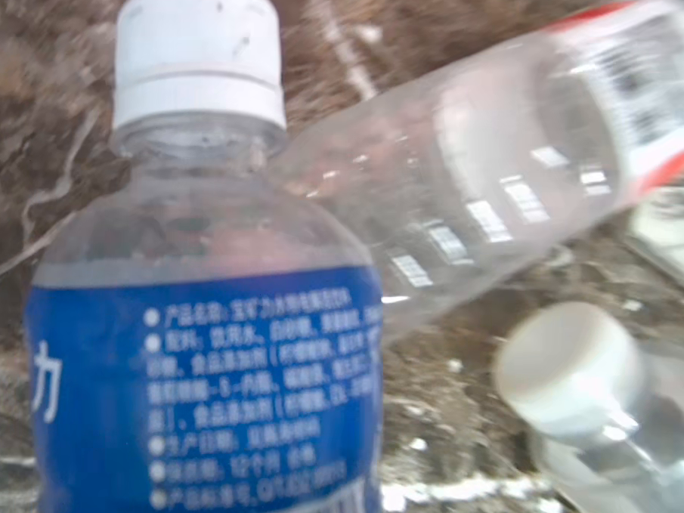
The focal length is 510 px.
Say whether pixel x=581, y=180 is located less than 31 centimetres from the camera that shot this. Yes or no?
yes
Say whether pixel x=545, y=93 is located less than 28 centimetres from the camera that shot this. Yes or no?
yes
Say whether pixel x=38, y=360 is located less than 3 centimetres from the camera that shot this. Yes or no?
no
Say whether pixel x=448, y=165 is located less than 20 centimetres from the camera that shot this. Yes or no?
yes
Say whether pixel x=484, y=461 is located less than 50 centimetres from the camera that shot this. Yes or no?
yes
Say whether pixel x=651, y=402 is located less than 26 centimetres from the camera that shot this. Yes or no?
yes
